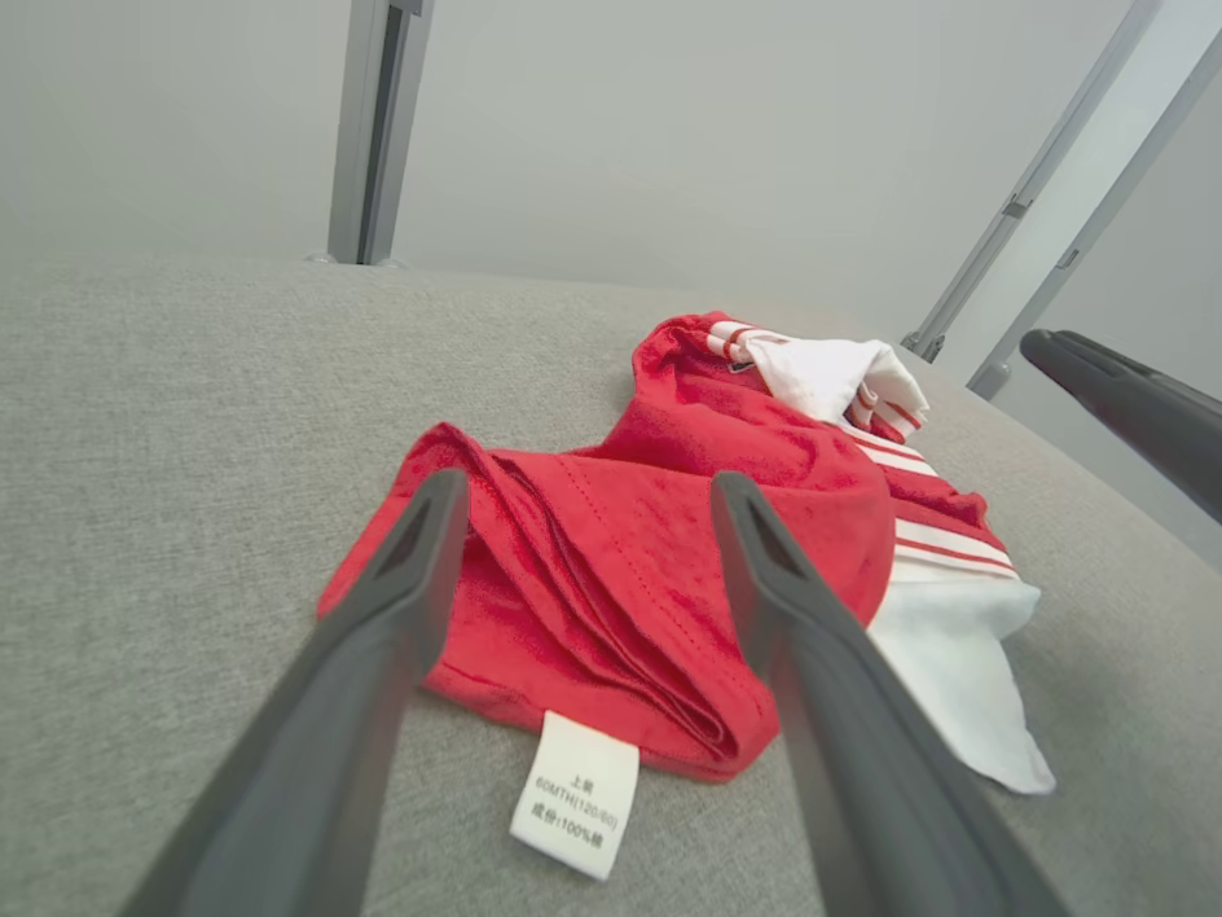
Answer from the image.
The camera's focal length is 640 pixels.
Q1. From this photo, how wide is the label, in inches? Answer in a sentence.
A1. I'd say 1 inch.

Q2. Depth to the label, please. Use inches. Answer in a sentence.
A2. That's 6 inches.

